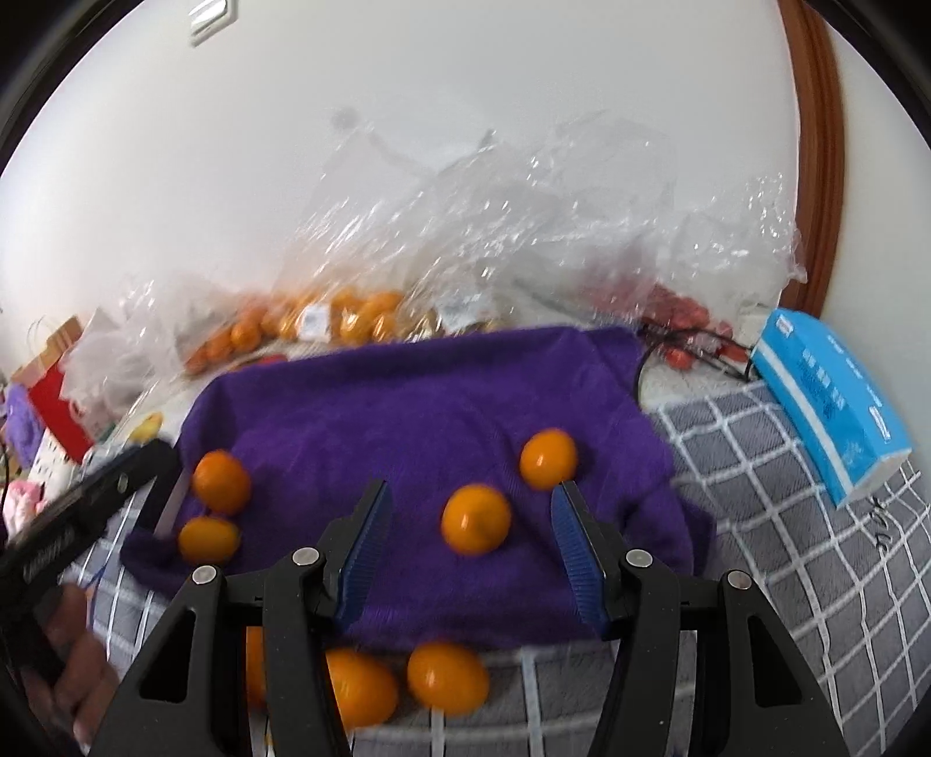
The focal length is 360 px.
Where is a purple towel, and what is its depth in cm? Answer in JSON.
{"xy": [431, 418], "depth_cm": 25.3}
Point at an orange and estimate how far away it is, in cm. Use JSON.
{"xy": [476, 513], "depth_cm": 16.2}
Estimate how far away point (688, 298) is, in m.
0.31
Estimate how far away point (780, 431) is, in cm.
18.5
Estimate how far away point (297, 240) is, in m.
0.33
